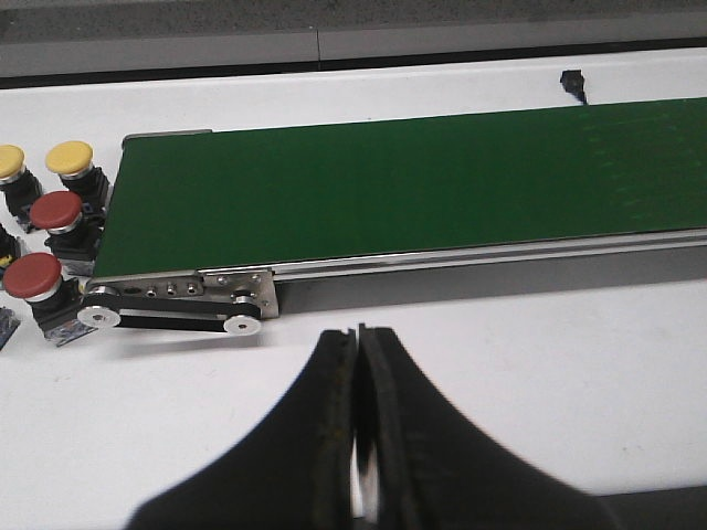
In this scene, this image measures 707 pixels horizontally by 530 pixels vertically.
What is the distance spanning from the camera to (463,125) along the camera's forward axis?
480 millimetres

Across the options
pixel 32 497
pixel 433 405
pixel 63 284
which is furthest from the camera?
pixel 63 284

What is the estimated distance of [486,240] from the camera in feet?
1.32

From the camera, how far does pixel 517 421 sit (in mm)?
391

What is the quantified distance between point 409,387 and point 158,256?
342 mm

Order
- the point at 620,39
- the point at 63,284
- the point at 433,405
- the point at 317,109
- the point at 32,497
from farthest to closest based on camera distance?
the point at 620,39
the point at 317,109
the point at 63,284
the point at 32,497
the point at 433,405

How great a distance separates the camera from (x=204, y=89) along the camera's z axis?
0.63 m

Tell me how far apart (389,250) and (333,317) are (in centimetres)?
8.5

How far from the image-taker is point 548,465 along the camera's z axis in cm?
37.4

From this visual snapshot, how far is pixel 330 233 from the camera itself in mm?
410

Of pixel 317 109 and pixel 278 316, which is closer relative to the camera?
pixel 278 316

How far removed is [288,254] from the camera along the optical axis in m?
0.40

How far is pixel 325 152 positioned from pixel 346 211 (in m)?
0.07

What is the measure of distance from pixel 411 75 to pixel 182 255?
0.37 meters

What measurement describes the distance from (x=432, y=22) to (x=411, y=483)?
620 mm

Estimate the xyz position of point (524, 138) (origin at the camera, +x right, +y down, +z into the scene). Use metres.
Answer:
(0.146, -0.088, 0.469)

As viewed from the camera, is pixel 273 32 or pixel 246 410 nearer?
pixel 246 410

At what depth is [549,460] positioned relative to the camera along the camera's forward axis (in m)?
0.38

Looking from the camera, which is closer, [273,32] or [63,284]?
[63,284]

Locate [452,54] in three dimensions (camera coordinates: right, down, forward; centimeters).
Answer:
(11.8, -22.4, 65.6)

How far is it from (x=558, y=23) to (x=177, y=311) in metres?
0.53

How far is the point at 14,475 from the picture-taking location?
1.217ft

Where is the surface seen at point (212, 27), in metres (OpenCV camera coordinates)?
(-0.155, -0.234, 0.598)
